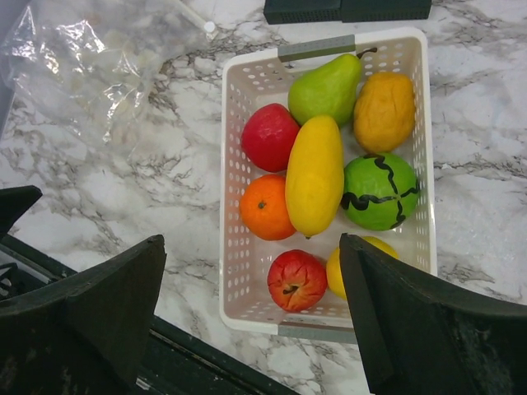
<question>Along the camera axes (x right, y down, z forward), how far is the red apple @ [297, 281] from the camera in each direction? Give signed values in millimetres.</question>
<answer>[33, 85, 335]</answer>
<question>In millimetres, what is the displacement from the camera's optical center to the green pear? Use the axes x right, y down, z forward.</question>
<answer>[61, -113, 335]</answer>
